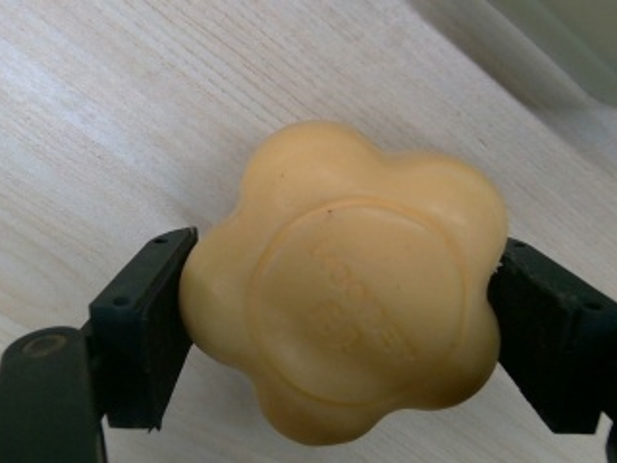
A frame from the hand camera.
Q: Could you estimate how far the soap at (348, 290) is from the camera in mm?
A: That's 70 mm.
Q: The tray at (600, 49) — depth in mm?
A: Close to 96 mm.
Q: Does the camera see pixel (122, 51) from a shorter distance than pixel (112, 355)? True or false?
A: false
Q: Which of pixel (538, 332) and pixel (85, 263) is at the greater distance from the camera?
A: It's pixel (85, 263).
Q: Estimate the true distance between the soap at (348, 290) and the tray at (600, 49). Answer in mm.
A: I get 83 mm.
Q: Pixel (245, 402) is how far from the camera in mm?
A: The depth is 132 mm.
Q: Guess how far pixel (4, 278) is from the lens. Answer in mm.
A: Its depth is about 120 mm.
